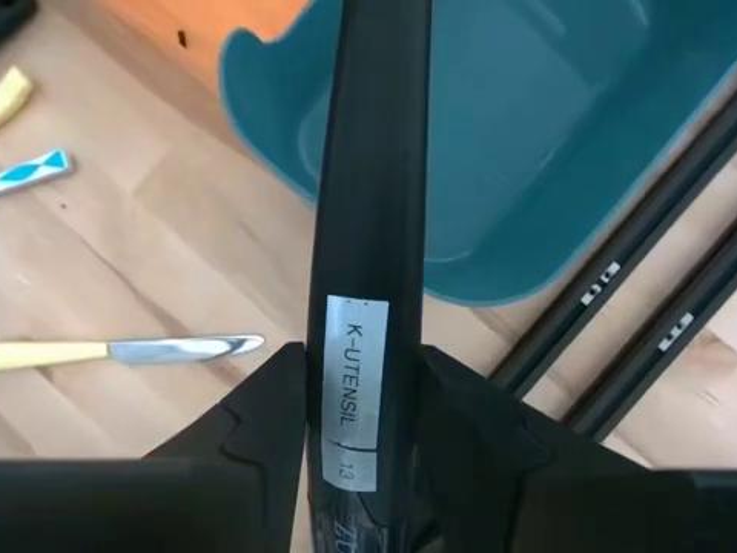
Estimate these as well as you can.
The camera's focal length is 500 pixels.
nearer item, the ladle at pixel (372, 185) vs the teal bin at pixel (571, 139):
ladle
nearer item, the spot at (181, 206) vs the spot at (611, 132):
spot at (611, 132)
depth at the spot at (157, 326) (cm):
34
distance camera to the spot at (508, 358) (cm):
34
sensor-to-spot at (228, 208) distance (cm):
34
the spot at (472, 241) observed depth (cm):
33
